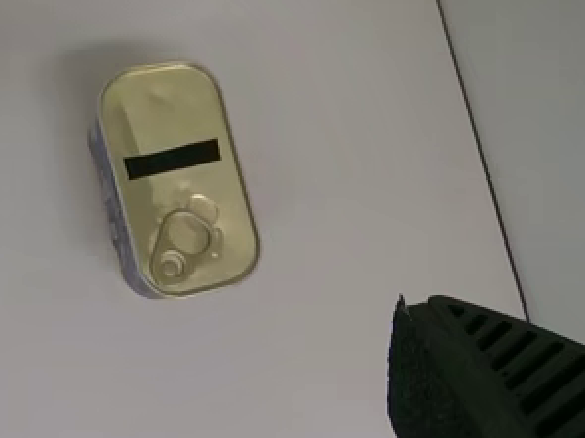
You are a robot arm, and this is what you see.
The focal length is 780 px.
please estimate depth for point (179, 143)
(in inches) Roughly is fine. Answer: 13
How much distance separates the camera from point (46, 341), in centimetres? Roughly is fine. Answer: 34
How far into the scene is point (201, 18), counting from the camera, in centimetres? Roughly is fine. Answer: 40
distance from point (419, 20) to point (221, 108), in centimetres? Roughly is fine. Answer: 16
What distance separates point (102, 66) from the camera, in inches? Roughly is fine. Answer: 15
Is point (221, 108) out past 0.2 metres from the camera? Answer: yes
